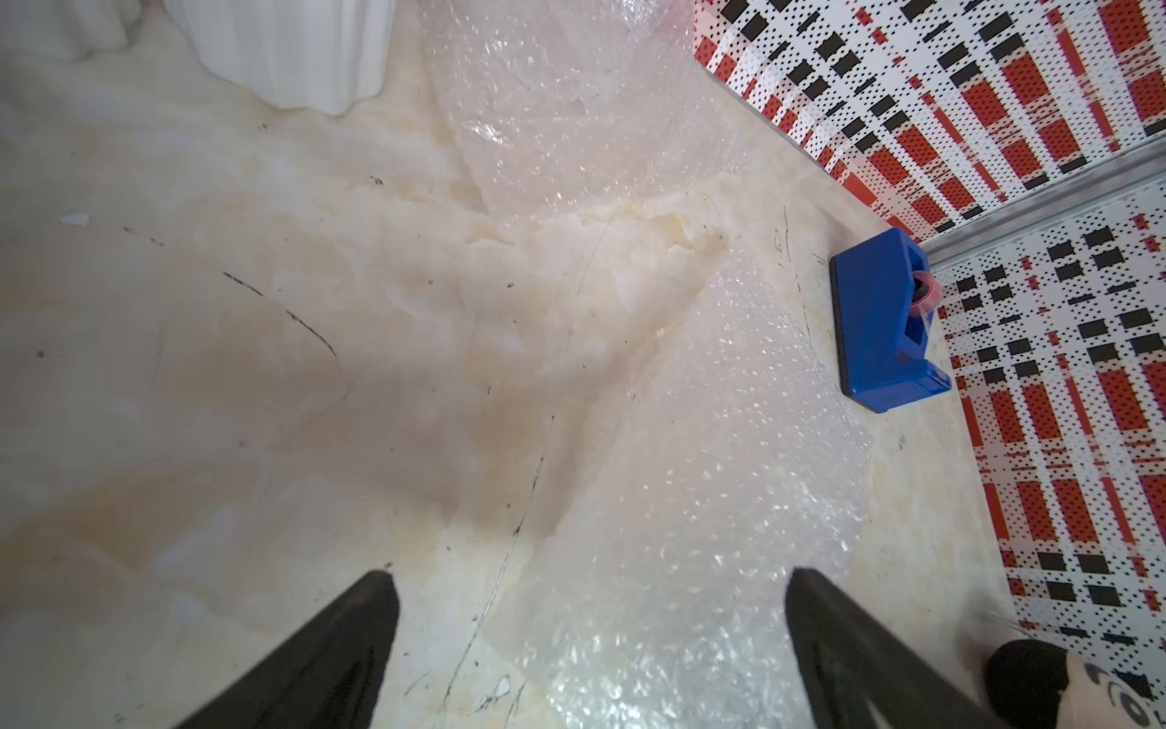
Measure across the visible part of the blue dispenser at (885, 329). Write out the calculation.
Real span ≈ 15.6 cm
Edge pixels: (868, 239), (900, 405)
Span in pixels = √((900 - 868)² + (405 - 239)²) = 169 px
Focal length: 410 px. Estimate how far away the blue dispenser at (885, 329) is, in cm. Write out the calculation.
Depth = focal length × real span / span in pixels = 410 × 15.6 / 169 = 37.8 cm
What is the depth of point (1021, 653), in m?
0.370
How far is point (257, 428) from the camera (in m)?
0.147
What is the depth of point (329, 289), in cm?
17.2
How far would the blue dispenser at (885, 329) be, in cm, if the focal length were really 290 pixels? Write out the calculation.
Depth = focal length × real span / span in pixels = 290 × 15.6 / 169 = 26.8 cm
